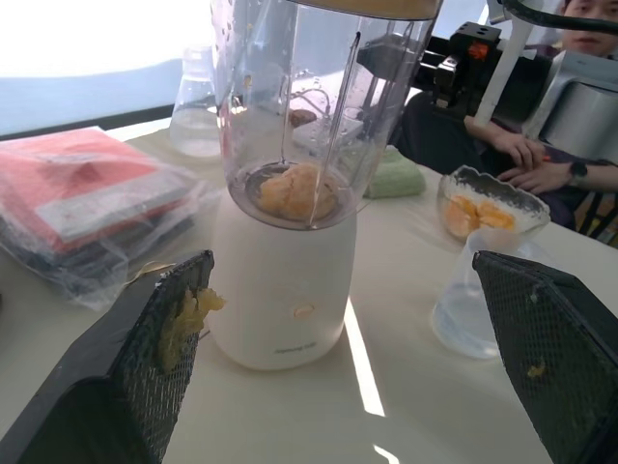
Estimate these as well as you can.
For the flask near (198, 116) versus the person near (547, 178), closer to the camera is the flask.
The z-distance from the camera to pixel (475, 256) is 103 millimetres.
From the viewpoint of this photo, pixel (109, 179) is 433 millimetres away.
Pixel (174, 221) sits 429 millimetres from the camera.
The depth of pixel (532, 72) is 263 millimetres.
Of pixel (245, 378) and pixel (198, 297), nearest the camera position is pixel (198, 297).
